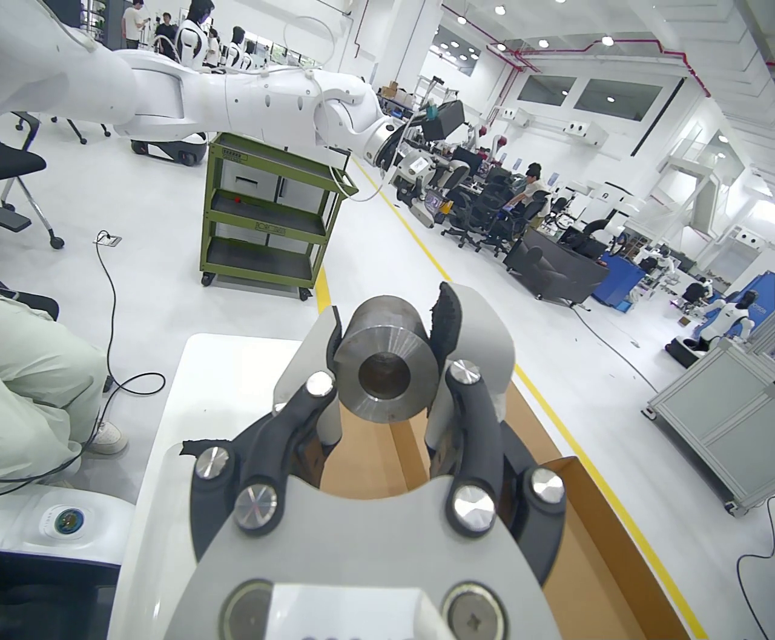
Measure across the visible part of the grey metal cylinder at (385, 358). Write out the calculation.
Actual size ≈ 3.5 cm
Edge pixels: (336, 367), (432, 351)
Size in pixels = √((432 − 336)² + (367 − 351)²) = 97 px
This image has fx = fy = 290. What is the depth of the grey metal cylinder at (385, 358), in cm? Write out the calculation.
Distance from the camera = focal length × actual size / size in pixels = 290 × 3.5 / 97 = 10.5 cm
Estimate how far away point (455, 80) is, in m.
6.046
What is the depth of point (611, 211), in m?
2.600
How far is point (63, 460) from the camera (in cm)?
60.2
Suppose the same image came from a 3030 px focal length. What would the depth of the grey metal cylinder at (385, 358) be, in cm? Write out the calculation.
Distance from the camera = focal length × actual size / size in pixels = 3030 × 3.5 / 97 = 109.3 cm
